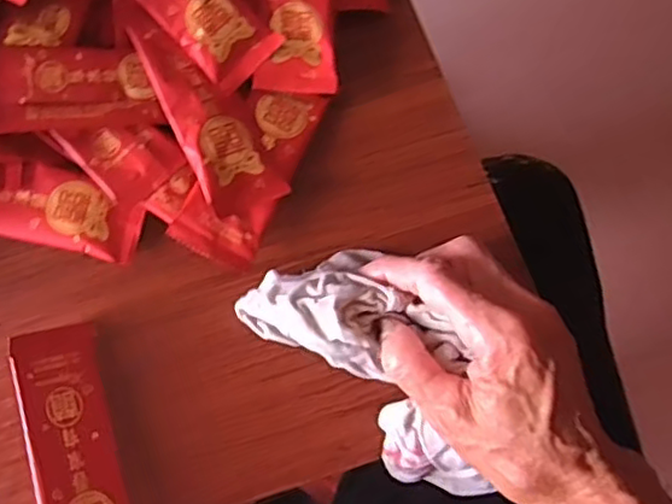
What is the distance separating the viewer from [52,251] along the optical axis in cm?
36.8

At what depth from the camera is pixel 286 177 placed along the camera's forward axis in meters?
0.399

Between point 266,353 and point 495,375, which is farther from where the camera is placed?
point 266,353

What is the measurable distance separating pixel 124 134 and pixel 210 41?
73 mm

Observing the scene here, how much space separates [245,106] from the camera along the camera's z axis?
394 millimetres

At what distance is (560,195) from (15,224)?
364 mm

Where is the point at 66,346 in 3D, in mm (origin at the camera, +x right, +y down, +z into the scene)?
(-143, 51, 356)

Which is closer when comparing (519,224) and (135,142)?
(135,142)

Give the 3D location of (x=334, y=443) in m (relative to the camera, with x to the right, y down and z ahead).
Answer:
(-0.004, 0.101, 0.393)

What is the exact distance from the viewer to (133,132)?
0.378 metres

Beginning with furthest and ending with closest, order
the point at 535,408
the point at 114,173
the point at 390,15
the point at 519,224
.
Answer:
the point at 519,224 → the point at 390,15 → the point at 114,173 → the point at 535,408

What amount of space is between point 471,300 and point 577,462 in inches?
3.04

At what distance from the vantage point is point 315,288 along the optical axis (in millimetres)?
355

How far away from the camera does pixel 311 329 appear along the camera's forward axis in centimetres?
35.4

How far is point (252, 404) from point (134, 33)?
22.0 cm

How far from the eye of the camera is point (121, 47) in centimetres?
37.5

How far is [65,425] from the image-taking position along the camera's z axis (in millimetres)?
346

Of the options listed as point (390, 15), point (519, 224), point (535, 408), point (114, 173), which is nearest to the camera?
point (535, 408)

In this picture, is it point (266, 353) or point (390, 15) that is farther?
point (390, 15)

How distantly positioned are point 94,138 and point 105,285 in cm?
8.4

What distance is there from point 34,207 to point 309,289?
16.0 cm

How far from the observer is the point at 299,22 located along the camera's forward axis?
403mm

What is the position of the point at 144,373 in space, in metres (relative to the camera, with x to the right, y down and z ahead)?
(-0.105, 0.066, 0.373)
